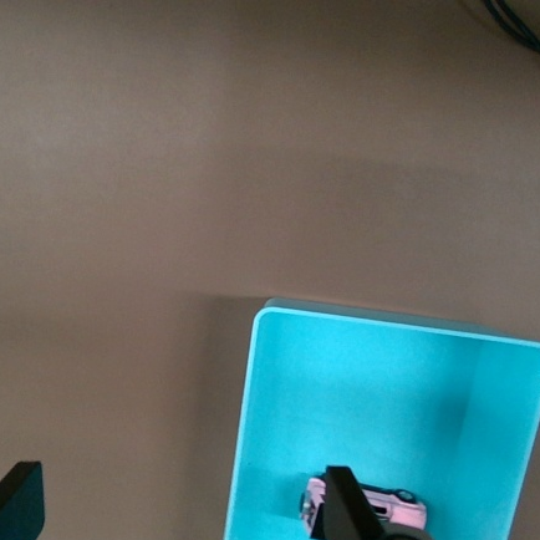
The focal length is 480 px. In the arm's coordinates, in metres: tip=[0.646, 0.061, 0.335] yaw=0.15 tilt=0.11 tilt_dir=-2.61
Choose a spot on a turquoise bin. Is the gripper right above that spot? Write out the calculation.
Turquoise bin: pixel (266, 422)
Spot straight below the gripper: (239, 307)
Error right in the picture: about 0.029 m
Error up in the picture: about -0.126 m
Picture right, in the arm's axes = (cos(yaw), sin(yaw)) = (cos(0.15), sin(0.15)) = (0.989, 0.149)
Picture up, in the arm's axes = (-sin(yaw), cos(yaw)) = (-0.149, 0.989)
Move = error right * picture right + error up * picture up = 0.029 * (0.989, 0.149) + (-0.126) * (-0.149, 0.989) = (0.047, -0.120) m
Target = tip + move = (0.646, 0.061) + (0.047, -0.120) = (0.693, -0.059) m
Length of the move = sqrt(0.047^2 + (-0.120)^2) = 0.129 m
Lined up (within 0.02 m)? 0.129 >= 0.02, so no
